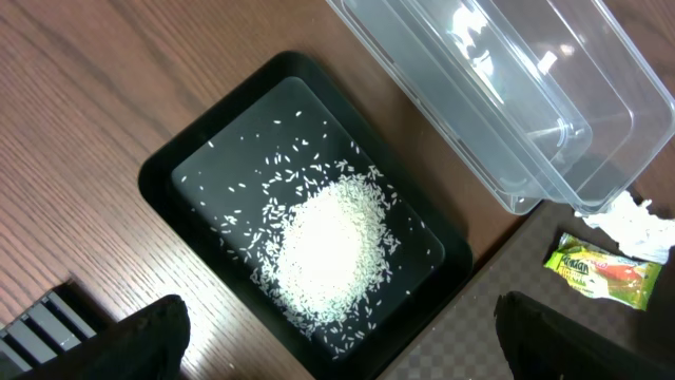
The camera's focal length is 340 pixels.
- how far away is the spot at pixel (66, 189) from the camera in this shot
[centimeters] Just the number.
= 30.9
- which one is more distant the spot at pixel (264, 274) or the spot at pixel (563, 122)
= spot at pixel (563, 122)
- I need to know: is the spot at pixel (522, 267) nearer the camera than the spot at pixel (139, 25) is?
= no
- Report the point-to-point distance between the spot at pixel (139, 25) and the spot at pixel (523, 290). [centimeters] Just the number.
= 47.5
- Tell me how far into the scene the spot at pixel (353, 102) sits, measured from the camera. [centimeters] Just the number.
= 35.1
